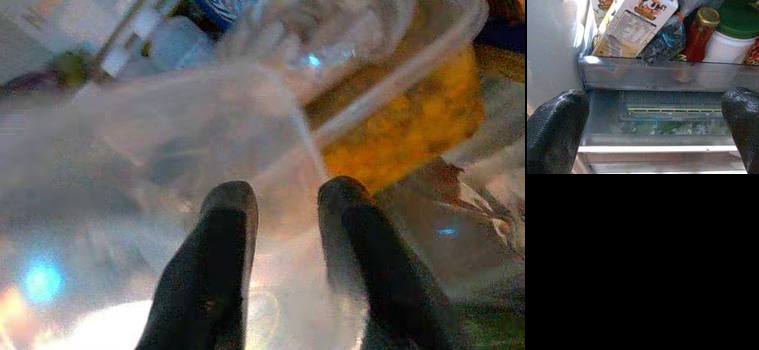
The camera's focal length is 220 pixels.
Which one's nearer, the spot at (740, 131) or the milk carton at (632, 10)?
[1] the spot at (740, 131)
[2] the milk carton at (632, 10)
1
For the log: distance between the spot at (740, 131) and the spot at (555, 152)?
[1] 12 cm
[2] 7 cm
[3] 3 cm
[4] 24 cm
2
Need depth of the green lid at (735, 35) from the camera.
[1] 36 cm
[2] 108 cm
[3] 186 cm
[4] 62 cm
1
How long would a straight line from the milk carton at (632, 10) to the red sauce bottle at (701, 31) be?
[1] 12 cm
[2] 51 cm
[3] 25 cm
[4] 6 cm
1
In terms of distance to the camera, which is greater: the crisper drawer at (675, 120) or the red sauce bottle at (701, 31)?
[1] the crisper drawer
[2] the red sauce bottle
1
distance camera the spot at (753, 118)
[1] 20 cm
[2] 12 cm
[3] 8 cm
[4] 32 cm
3
